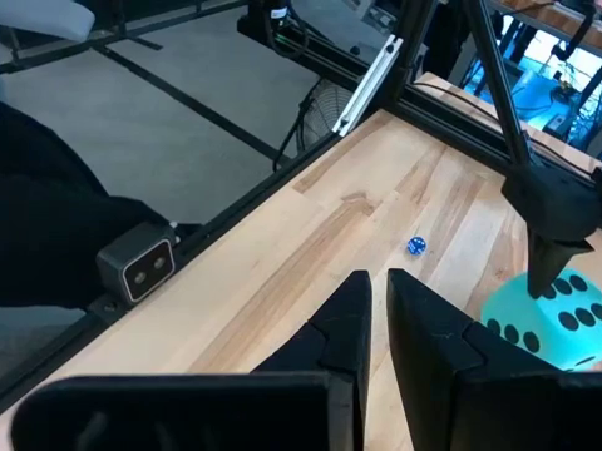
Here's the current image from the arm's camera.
[request] From the wrist cam's point of view, where is the teal die relative to the gripper's aim, horizontally and vertically, in metres?
[reply] 0.155m to the right and 0.129m down, roughly.
[request] How far is the small blue ball displaced sideways from the gripper fingers, in metres?
[reply] Looks like 0.063m to the right.
[request] Robot self-check: advance 0.09m in gripper direction; still short of the teal die?
[reply] yes
[request] Would the gripper still be short of the small blue ball after advancing 0.57m in the direction it points?
[reply] no
